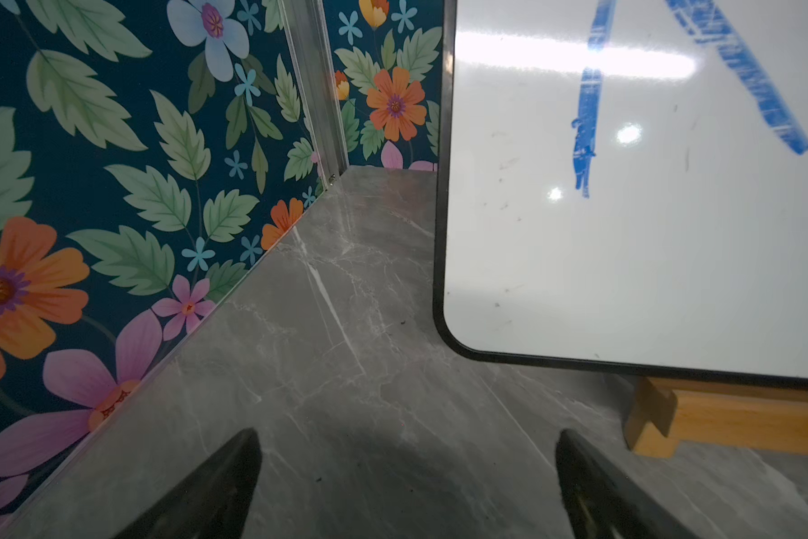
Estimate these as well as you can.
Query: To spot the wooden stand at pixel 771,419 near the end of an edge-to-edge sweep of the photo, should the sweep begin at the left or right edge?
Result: left
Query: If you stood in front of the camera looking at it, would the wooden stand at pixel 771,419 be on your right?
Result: no
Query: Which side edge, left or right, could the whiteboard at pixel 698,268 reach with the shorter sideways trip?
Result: right
